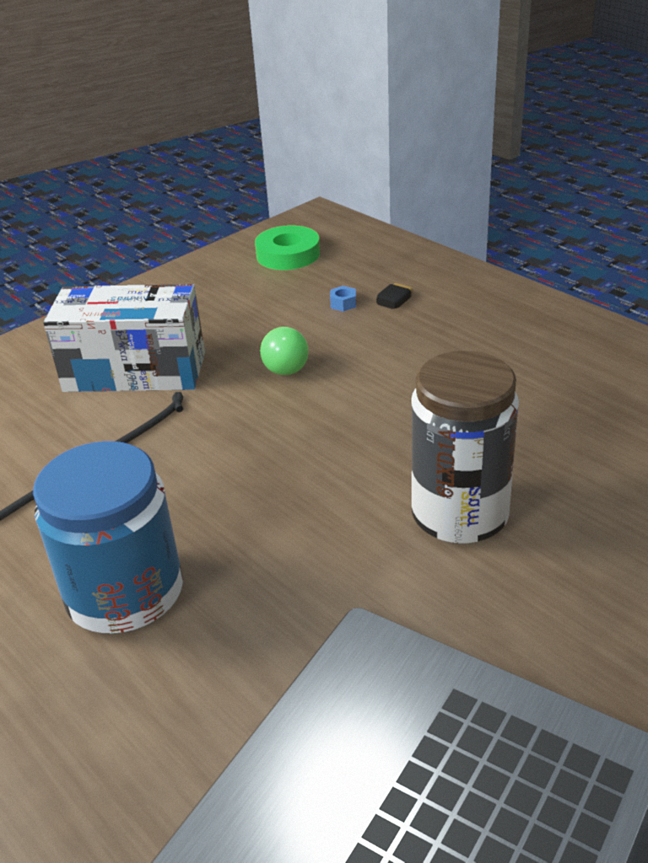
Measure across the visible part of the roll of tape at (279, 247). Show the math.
Actual size: about 7.0 cm
Edge pixels: (256, 247), (319, 247)
Apparent size = 319 - 256 = 63 px
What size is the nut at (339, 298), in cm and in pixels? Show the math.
Actual size: about 2.5 cm
Edge pixels: (331, 298), (355, 298)
Apparent size = 355 - 331 = 24 px
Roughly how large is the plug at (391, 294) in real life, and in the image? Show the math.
Actual size: about 3.0 cm
Edge pixels: (380, 291), (407, 299)
Apparent size = sqrt((407 - 380)^2 + (299 - 291)^2) = 28 px
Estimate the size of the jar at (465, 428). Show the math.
Actual size: about 13.8 cm
Edge pixels: (465, 351), (465, 542)
Apparent size = 542 - 351 = 191 px
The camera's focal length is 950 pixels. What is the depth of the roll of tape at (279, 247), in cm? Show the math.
Distance from the camera = focal length * actual size / apparent size = 950 * 7.0 / 63 = 105.6 cm
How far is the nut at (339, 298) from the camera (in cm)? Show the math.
Distance from the camera = focal length * actual size / apparent size = 950 * 2.5 / 24 = 99.0 cm
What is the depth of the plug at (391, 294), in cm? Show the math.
Distance from the camera = focal length * actual size / apparent size = 950 * 3.0 / 28 = 101.8 cm
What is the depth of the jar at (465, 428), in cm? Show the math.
Distance from the camera = focal length * actual size / apparent size = 950 * 13.8 / 191 = 68.6 cm
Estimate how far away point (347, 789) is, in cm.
52.9
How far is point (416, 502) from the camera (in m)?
0.69
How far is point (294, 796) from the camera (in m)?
0.53
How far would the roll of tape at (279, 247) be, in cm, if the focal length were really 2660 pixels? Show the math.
Distance from the camera = focal length * actual size / apparent size = 2660 * 7.0 / 63 = 295.6 cm
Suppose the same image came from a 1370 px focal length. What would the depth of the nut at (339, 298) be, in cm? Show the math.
Distance from the camera = focal length * actual size / apparent size = 1370 * 2.5 / 24 = 142.7 cm
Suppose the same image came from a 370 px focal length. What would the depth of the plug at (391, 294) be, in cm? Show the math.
Distance from the camera = focal length * actual size / apparent size = 370 * 3.0 / 28 = 39.6 cm
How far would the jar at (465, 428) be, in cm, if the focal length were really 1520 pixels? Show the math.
Distance from the camera = focal length * actual size / apparent size = 1520 * 13.8 / 191 = 109.8 cm
